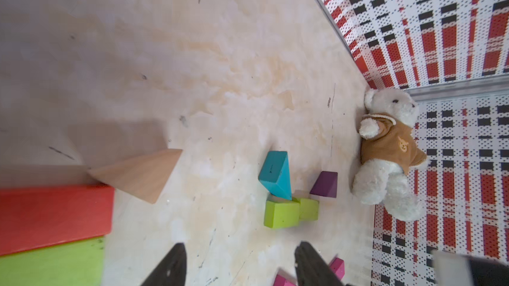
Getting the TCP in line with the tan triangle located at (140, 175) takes six centimetres left and one centimetre up.
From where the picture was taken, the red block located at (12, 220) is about ten centimetres away.
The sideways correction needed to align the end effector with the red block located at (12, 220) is twelve centimetres left.
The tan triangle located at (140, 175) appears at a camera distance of thirteen centimetres.
